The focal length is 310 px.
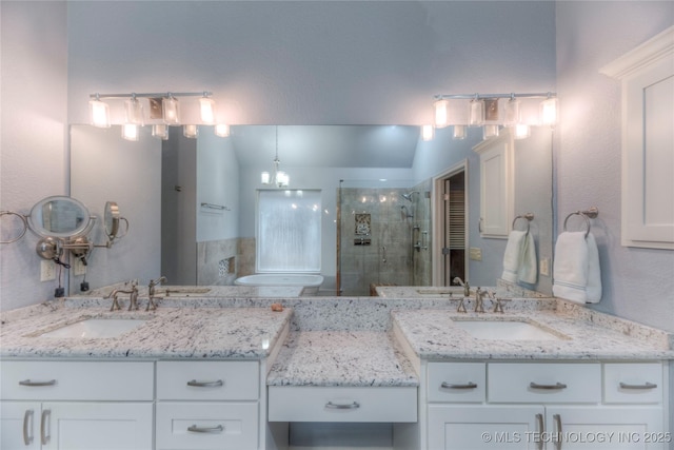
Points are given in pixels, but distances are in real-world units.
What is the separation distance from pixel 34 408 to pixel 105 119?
144 centimetres

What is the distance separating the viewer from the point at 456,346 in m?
1.23

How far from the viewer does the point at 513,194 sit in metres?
1.83

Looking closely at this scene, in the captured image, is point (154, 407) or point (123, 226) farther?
point (123, 226)

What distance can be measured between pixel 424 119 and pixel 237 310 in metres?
1.55

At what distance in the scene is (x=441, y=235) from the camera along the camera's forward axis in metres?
1.91

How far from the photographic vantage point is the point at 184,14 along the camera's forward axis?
5.95 ft

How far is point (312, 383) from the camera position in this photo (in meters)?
1.21

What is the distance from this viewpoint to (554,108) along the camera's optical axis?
1743 millimetres

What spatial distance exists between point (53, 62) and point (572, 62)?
9.42ft

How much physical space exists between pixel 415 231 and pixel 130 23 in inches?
82.5

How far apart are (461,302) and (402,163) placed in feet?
2.89

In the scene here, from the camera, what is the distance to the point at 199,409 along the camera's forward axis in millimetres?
1194

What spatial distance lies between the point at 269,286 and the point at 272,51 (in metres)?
1.41

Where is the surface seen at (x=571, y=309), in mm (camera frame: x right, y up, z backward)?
(1270, -457, -1671)

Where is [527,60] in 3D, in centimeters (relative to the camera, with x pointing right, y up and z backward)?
(112, 97, -182)

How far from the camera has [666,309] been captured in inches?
48.1

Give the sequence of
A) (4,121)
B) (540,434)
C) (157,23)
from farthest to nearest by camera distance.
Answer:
(157,23) → (4,121) → (540,434)

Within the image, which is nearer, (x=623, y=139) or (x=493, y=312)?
(x=623, y=139)

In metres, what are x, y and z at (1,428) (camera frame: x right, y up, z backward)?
(-1.29, -0.78, -1.19)

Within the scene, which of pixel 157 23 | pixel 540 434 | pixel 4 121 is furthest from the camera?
pixel 157 23

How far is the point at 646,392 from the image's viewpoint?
117 cm

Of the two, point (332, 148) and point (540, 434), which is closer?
point (540, 434)
